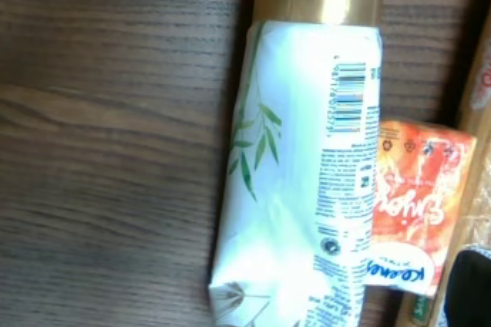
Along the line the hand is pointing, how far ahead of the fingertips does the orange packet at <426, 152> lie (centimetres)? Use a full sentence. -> Along the gripper's pointing direction, the orange packet at <426, 152> lies ahead of the fingertips by 10 centimetres.
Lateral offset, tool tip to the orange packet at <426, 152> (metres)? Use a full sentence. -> The lateral move that lines the hand up with the orange packet at <426, 152> is 0.10 metres right.
